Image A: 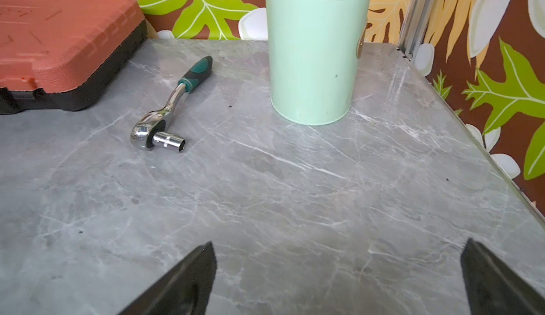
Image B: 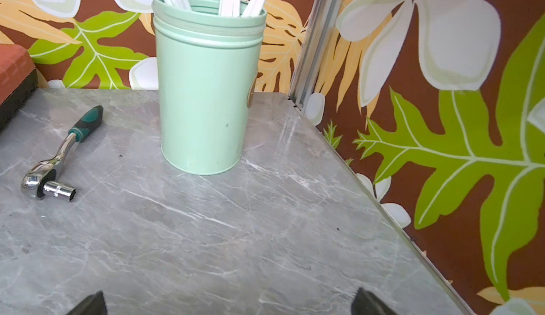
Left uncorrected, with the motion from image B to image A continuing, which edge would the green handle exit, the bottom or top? top
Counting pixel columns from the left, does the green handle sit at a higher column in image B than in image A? no
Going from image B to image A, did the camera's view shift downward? yes
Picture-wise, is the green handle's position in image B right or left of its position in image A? left
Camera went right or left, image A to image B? right
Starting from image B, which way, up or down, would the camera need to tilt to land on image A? down
